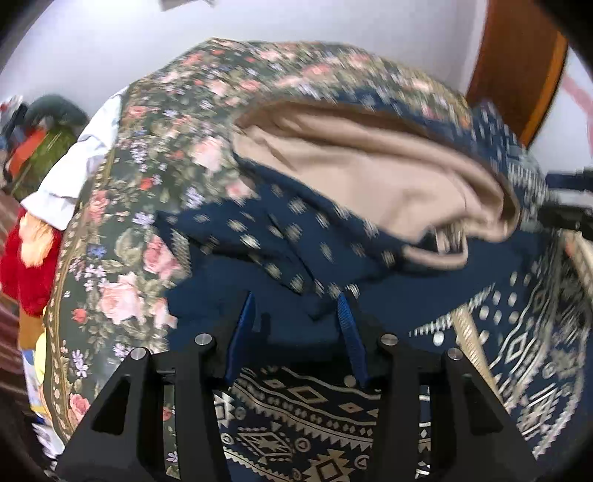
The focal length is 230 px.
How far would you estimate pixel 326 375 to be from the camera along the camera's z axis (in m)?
0.137

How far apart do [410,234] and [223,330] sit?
0.126 m

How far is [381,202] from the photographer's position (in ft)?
0.495

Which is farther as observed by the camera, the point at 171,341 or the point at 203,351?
the point at 171,341

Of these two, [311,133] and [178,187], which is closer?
[311,133]

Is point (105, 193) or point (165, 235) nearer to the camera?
point (165, 235)

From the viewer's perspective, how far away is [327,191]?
17.2 cm

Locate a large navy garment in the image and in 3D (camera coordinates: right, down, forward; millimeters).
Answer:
[289,260], at (-5, 14, 167)

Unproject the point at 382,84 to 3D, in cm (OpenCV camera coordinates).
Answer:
(14.9, -26.9, 30.4)

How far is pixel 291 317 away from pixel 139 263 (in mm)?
184

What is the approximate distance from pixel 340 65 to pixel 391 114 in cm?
30.6

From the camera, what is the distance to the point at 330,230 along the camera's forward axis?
0.151 m

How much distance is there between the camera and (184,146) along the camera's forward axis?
268 millimetres

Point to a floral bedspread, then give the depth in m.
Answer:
[122,208], 0.237 m

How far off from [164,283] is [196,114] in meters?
0.329

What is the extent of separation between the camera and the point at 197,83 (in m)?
0.376

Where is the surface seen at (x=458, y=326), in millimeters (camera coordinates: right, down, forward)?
(115, 61, 124)

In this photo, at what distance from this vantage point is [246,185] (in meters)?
0.246

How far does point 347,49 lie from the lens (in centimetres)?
42.8
